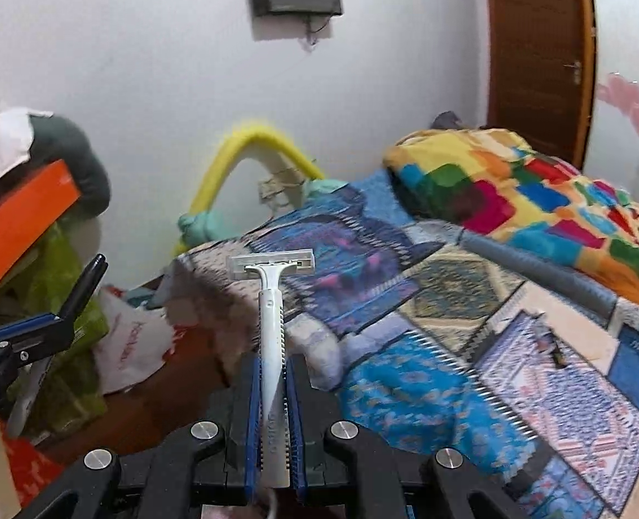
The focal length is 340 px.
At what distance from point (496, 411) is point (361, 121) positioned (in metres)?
1.53

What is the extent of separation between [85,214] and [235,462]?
38.98 inches

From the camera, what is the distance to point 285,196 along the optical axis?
144.9 centimetres

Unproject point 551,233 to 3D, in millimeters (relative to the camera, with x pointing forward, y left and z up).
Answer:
(609, -506, 64)

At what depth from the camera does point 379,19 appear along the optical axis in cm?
138.8

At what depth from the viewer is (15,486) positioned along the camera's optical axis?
0.30 meters

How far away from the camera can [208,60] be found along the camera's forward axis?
95.6cm

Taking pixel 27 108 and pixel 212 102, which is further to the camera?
pixel 212 102

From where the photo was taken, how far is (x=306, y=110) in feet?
4.39

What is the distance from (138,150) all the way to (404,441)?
1046 mm

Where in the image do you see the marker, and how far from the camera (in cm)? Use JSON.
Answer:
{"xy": [87, 288], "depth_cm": 17.1}

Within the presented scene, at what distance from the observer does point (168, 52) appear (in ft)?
2.79

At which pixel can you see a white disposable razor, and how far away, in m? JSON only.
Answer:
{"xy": [272, 335], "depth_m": 0.123}

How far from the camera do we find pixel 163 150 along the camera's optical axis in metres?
0.99

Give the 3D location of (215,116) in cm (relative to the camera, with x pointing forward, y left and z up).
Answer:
(106.8, 34.4, 50.4)

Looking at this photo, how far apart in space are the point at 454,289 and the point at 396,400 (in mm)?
227

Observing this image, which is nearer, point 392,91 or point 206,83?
point 206,83

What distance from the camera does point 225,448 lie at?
71mm
